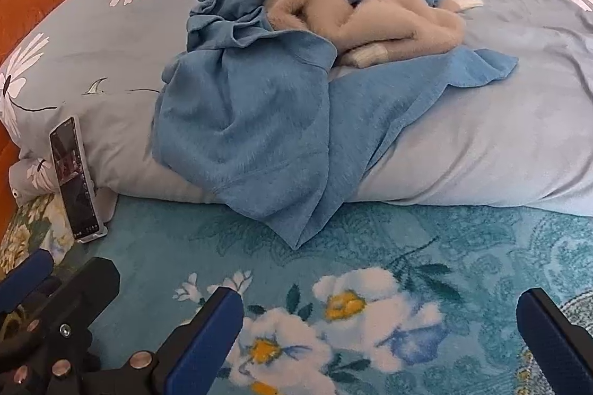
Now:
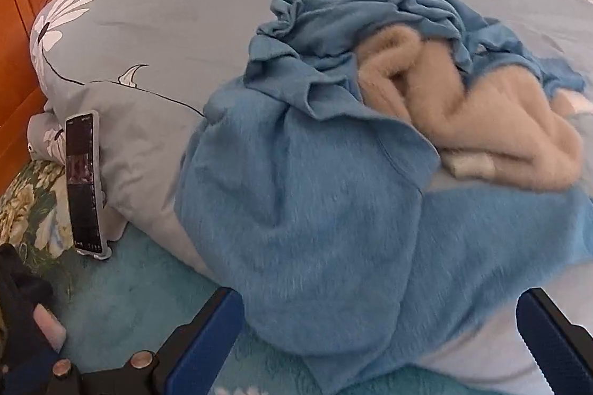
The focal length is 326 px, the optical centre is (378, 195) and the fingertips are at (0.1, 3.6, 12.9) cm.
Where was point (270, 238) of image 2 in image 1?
[226, 134]
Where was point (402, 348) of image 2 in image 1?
[338, 179]
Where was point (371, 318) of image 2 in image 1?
[308, 161]
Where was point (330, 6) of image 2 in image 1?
out of view
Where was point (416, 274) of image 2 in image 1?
[335, 124]
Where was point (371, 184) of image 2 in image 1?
[288, 76]
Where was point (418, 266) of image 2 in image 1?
[336, 119]
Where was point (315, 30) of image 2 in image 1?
out of view
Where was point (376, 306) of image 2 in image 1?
[309, 151]
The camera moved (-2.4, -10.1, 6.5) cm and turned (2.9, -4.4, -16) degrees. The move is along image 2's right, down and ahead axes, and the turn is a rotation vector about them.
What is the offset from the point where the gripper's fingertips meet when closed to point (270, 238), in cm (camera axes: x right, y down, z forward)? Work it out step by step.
In image 1: (226, 134)
Lens distortion: too large to triangulate
Estimated depth ≈ 20.4 cm
Right of the camera ≈ -7.1 cm
Down from the camera ≈ 2.9 cm
From the fingertips = (right, down, depth) - fingertips = (-7.1, 2.9, 20.4) - (0.1, 3.6, 12.9) = (-7.2, -0.7, 7.5) cm
Would closing now pinch that exact spot? no
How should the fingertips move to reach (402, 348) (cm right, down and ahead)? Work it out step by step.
In image 1: (338, 179)
Lens distortion: too large to triangulate
Estimated depth ≈ 18.9 cm
Right of the camera ≈ 1.5 cm
Down from the camera ≈ 9.7 cm
From the fingertips = (right, down, depth) - fingertips = (1.5, 9.7, 18.9) - (0.1, 3.6, 12.9) = (1.4, 6.1, 6.0) cm
Would closing now pinch that exact spot? no
